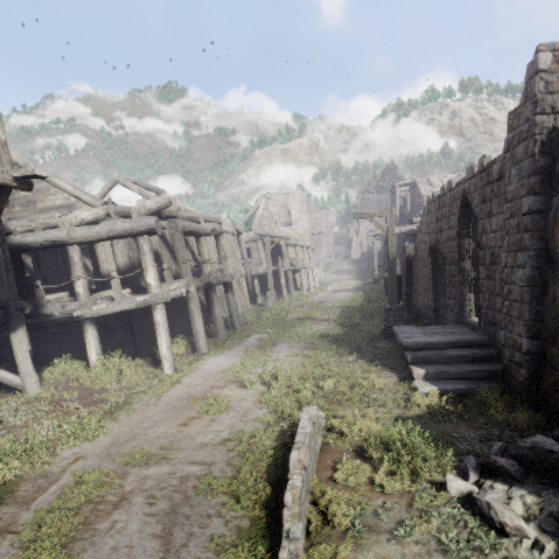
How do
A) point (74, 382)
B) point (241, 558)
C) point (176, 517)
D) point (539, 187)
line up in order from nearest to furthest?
point (241, 558) < point (176, 517) < point (539, 187) < point (74, 382)

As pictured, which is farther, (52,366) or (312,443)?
(52,366)

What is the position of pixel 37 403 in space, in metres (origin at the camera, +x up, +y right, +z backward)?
(-3.40, -6.48, -11.81)

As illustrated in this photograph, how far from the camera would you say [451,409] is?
9.06 meters

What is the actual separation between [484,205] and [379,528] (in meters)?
9.46

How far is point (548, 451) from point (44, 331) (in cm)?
1713

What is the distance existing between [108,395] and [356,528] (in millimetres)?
8531

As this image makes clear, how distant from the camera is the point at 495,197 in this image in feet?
36.9

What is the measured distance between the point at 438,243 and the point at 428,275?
4.99ft

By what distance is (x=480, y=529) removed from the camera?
5.29 meters

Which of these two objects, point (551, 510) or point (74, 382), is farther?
point (74, 382)

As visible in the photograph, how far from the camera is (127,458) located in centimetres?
767

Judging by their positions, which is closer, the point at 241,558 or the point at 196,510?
the point at 241,558

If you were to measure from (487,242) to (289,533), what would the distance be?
977cm

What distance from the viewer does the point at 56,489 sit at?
23.0 feet

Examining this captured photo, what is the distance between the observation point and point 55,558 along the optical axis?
17.5ft

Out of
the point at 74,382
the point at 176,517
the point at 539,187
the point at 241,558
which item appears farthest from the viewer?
the point at 74,382

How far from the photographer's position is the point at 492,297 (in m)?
11.6

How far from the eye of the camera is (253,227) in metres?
37.6

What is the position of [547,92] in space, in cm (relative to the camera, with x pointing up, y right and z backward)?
(346, 505, -844)

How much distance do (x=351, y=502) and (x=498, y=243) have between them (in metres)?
8.08

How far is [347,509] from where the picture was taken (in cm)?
576

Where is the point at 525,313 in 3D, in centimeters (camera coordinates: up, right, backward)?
(-73, 513, -881)
